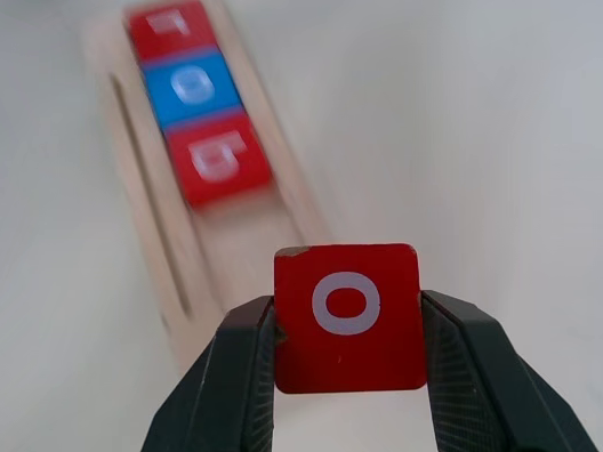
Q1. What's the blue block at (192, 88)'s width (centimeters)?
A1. 3.1 cm.

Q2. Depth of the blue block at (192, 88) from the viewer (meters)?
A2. 0.167 m.

